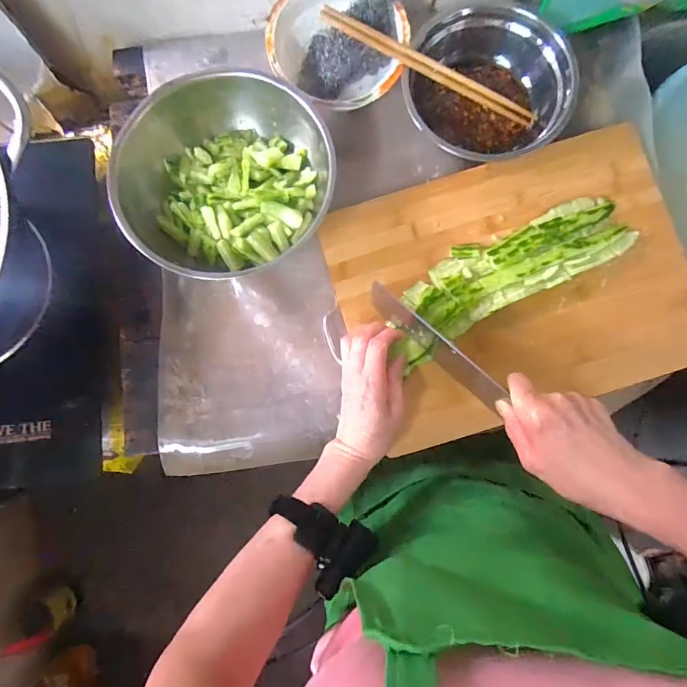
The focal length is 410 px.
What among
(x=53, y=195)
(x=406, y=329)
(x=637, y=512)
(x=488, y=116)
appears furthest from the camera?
(x=53, y=195)

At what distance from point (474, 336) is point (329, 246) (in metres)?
0.188

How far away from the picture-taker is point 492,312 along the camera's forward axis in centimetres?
42.5

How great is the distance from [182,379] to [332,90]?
369mm

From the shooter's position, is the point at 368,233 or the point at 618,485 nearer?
the point at 618,485

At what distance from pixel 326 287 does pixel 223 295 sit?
11.7 centimetres

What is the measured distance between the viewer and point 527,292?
0.431 metres

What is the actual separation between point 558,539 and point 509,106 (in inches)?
17.76

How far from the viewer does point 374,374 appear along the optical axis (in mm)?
383

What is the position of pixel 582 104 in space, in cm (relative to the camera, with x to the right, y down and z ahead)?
(28.6, -28.6, 49.2)

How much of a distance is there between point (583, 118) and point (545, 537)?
0.477 meters

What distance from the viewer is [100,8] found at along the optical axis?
47.7 cm

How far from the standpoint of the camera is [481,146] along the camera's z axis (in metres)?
0.483

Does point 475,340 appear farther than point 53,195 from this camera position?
No

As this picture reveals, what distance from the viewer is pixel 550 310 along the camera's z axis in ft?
1.461

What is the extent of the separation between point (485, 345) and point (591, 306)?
4.75 inches

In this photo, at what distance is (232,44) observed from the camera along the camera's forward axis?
0.490 metres

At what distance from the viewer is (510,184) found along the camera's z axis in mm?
456

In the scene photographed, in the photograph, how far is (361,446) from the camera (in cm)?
38.8

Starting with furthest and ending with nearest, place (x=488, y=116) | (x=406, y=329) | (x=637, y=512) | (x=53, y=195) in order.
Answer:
(x=53, y=195) > (x=488, y=116) > (x=406, y=329) > (x=637, y=512)

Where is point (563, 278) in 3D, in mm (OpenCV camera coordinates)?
(231, -68, 430)

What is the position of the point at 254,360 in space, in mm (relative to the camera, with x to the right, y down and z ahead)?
(-100, 20, 465)

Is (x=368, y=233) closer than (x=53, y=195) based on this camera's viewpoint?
Yes
